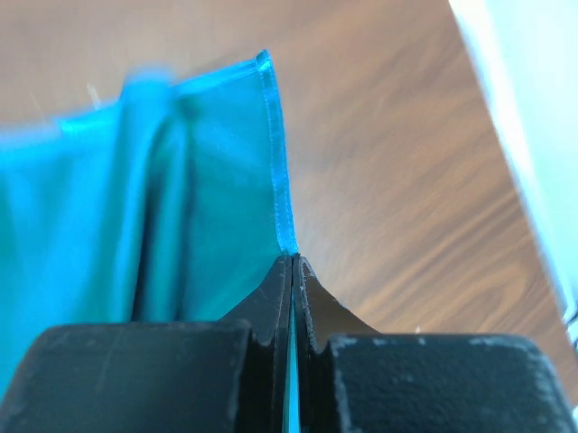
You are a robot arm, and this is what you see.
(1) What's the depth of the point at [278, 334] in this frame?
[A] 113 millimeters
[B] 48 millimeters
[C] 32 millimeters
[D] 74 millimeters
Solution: [D]
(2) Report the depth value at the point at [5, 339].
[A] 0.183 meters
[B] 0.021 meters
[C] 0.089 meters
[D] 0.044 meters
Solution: [A]
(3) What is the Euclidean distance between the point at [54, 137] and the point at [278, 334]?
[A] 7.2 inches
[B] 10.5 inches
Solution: [A]
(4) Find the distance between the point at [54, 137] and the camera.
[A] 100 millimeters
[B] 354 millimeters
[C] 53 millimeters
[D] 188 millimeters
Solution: [D]
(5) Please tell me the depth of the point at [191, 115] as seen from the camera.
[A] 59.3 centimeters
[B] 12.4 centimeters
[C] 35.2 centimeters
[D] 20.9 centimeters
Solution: [D]
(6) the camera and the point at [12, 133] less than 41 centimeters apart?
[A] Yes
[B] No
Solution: [A]
